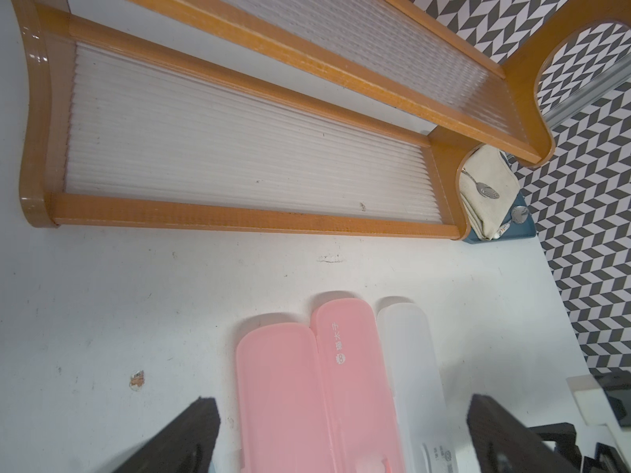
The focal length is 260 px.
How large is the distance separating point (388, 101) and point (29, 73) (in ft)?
0.829

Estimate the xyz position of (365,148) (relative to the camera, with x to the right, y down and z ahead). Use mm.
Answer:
(80, -126, 415)

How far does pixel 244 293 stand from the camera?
26.2cm

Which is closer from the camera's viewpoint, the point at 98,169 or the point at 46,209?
the point at 46,209

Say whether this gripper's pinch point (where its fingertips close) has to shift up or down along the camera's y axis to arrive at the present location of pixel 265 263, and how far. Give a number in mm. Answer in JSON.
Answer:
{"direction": "up", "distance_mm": 28}

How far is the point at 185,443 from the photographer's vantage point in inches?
3.00

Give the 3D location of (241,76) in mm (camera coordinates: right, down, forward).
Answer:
(-87, -179, 335)

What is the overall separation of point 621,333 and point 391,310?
24.16 inches

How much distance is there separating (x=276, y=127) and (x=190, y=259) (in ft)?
0.624

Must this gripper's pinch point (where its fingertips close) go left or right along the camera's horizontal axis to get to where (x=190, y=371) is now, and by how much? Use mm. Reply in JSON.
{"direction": "left", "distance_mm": 108}

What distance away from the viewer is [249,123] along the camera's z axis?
33.0 centimetres

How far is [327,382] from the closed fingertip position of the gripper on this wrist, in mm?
192

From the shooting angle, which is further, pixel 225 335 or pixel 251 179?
pixel 251 179

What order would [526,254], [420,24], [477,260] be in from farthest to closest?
[526,254] > [477,260] > [420,24]

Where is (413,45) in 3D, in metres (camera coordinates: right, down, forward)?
(0.099, -0.176, 0.269)

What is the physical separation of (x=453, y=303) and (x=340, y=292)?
0.687 feet

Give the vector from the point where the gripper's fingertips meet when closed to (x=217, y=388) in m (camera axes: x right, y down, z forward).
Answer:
(-0.088, 0.065, 0.130)

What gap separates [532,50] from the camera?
0.342 m

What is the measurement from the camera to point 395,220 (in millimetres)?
393

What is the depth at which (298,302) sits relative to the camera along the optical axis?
0.284 meters

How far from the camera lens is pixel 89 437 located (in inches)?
7.09

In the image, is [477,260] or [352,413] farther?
[477,260]

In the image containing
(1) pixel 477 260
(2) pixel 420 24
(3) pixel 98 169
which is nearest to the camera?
(3) pixel 98 169

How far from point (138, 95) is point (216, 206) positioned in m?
0.133

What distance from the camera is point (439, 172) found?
47.1 centimetres

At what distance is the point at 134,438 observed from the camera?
0.189 metres

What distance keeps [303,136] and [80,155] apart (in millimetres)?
230
